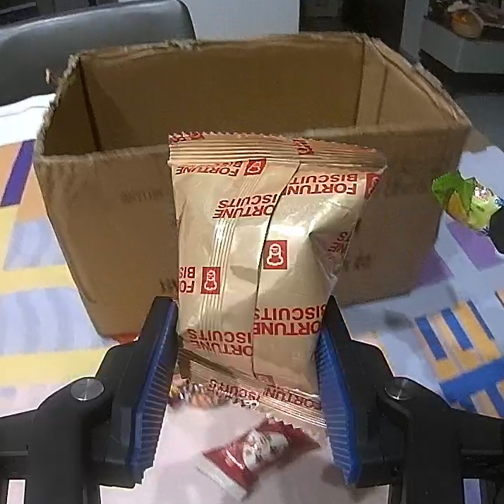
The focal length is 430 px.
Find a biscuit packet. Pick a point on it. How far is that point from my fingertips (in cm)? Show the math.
Where the fingertips would meet: pixel (241, 311), depth ≈ 13.1 cm
Biscuit packet: pixel (269, 210), depth ≈ 10.4 cm
Ahead = object depth - fingertip depth = 10.4 - 13.1 = -2.7 cm
Right of the fingertips ≈ 0.7 cm
Down from the fingertips ≈ -3.2 cm
Distance = √(ahead² + right² + down²) = √((-2.7)² + 0.7² + (-3.2)²) = 4.2 cm
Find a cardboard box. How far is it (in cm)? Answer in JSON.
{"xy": [327, 86], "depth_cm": 34.0}
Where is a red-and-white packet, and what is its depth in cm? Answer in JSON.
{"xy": [238, 465], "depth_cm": 19.9}
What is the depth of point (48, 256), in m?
0.34
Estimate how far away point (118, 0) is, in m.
1.20
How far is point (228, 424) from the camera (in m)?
0.23
